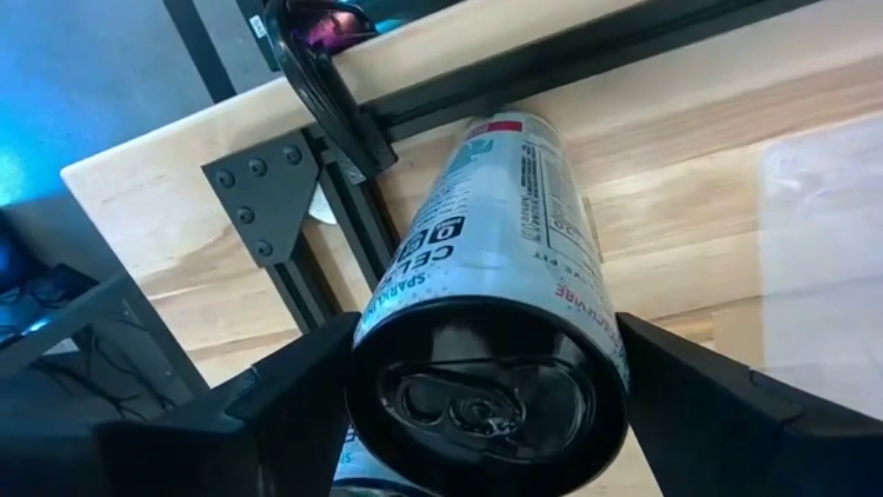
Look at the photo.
Distance, please: fingertips to the can @ 489,384. (in mm)
27 millimetres
